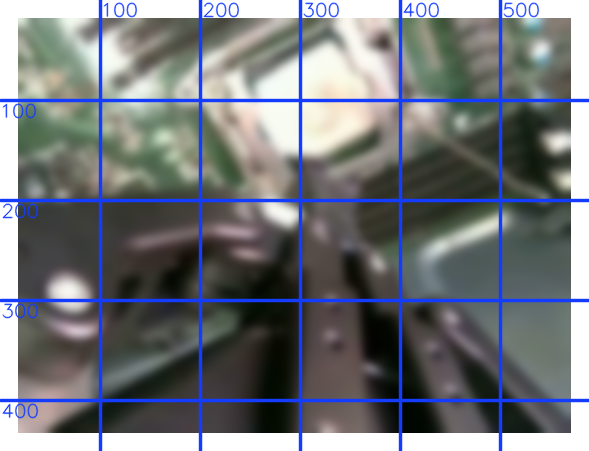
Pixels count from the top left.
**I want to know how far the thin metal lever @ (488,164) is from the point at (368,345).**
It's about 16.4 centimeters.

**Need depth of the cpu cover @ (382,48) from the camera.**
Roughly 21.3 centimeters.

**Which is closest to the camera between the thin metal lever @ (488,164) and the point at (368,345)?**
That would be the point at (368,345).

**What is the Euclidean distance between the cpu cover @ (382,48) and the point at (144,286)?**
roughly 15.8 centimeters

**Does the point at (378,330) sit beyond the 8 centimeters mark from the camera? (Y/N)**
Y

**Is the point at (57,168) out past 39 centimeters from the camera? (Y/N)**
N

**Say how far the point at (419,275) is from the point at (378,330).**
Looks like 15.4 centimeters.

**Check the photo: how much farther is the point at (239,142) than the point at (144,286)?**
13.2 centimeters farther.

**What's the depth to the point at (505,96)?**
22.7 centimeters or so.

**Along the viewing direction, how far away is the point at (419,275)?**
24.9 centimeters, roughly.

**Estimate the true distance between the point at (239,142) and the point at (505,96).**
Straight line: 11.7 centimeters.

